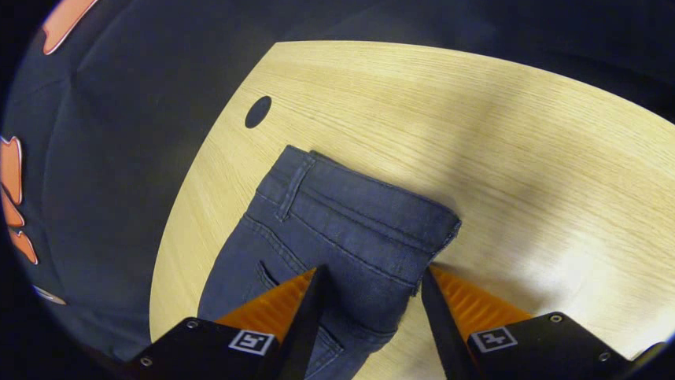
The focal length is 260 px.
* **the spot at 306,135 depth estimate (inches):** 9.8
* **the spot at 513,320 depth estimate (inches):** 2.7
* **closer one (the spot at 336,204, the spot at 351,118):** spot at 336,204
